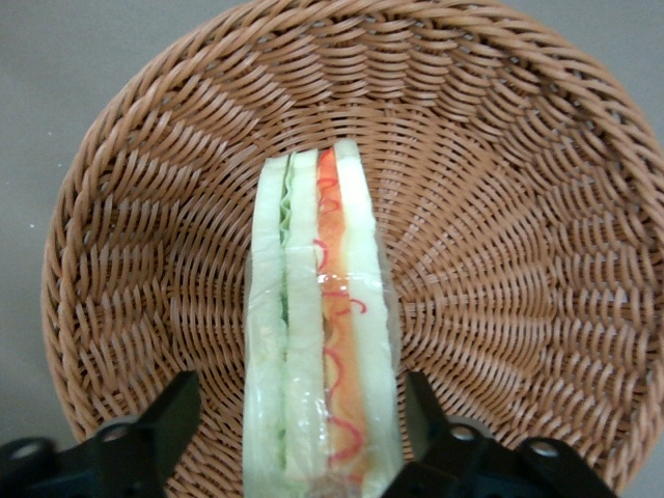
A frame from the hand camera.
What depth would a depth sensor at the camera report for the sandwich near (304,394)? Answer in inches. 4.9 inches.
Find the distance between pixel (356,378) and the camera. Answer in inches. 5.0 inches.
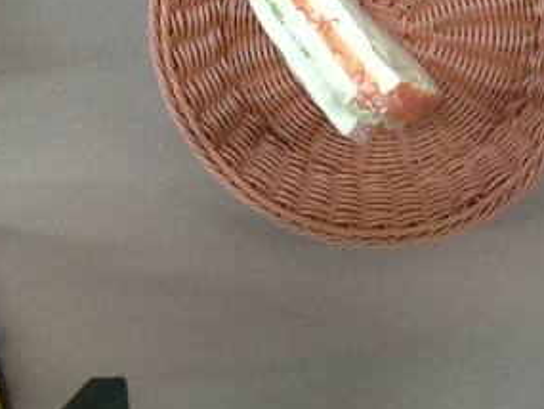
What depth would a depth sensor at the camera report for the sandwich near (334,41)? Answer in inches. 16.9 inches.
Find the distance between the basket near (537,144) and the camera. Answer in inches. 18.6 inches.
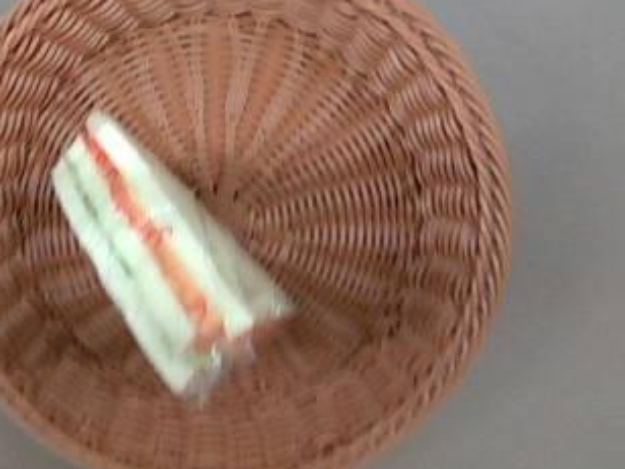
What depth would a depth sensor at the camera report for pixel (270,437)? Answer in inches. 17.4 inches.
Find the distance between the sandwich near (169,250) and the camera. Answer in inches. 13.6 inches.
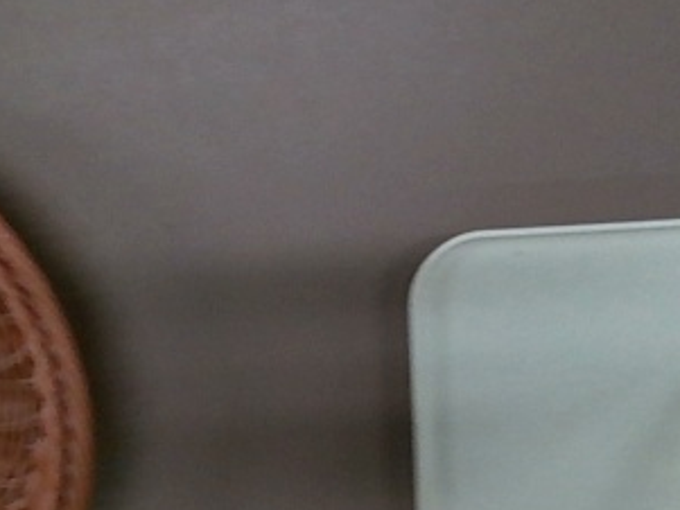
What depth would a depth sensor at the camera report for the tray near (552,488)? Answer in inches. 17.1 inches.
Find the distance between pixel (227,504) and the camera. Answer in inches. 17.1 inches.
